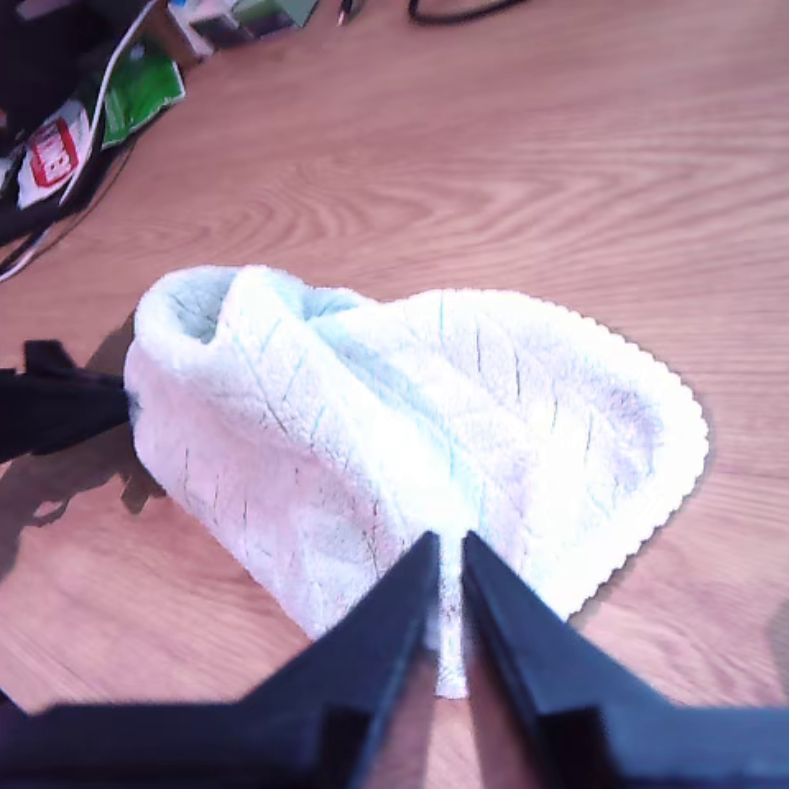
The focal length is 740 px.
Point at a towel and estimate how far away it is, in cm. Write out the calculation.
Pixel: (396, 446)
Opposite edges: (309, 635), (465, 289)
Size in the image = √((465 - 309)² + (635 - 289)²) = 380 px
Physical size ≈ 13.2 cm
Distance = focal length × physical size / size in the image = 740 × 13.2 / 380 = 25.7 cm
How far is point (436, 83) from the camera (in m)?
0.403
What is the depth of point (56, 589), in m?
0.380
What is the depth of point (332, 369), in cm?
25.1
